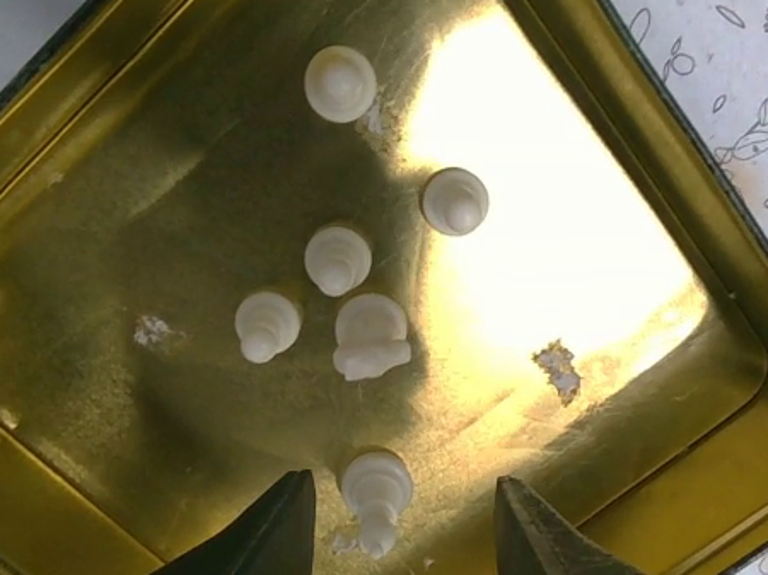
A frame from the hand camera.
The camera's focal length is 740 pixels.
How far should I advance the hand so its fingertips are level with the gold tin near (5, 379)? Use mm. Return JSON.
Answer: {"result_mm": 44}
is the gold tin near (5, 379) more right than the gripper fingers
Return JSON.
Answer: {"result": false}
